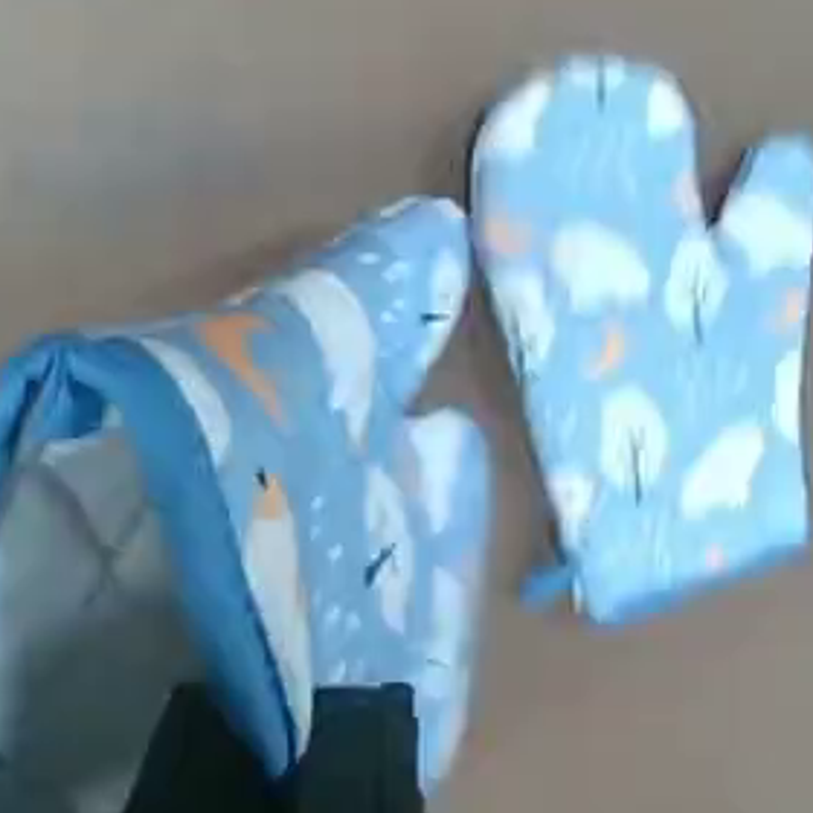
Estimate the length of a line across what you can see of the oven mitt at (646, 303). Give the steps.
Real size ≈ 25.8 cm
Edges: (646, 68), (646, 614)
Size in the image = 614 − 68 = 546 px
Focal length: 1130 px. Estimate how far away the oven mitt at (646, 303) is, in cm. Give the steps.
Depth = focal length × real size ÷ size in the image = 1130 × 25.8 ÷ 546 = 53.4 cm
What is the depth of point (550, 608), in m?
0.558
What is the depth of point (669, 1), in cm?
50.1
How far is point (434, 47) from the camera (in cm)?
47.8
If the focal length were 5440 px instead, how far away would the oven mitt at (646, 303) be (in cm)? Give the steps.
Depth = focal length × real size ÷ size in the image = 5440 × 25.8 ÷ 546 = 257.1 cm
